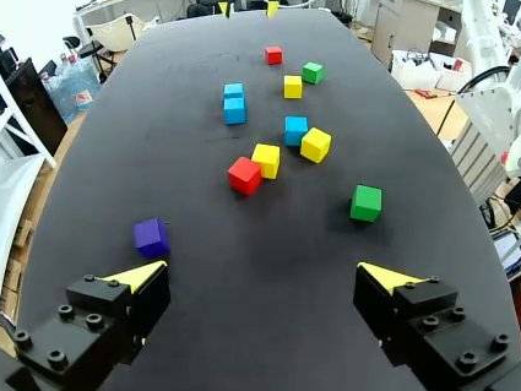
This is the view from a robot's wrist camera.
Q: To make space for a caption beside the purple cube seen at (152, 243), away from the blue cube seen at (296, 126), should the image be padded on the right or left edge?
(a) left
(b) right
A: (a)
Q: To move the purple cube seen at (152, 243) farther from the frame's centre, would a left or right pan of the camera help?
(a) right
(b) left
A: (a)
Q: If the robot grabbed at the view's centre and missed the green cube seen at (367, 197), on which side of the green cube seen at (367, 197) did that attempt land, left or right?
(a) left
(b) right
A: (a)
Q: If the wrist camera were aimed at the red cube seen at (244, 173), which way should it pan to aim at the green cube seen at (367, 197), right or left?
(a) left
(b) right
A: (b)
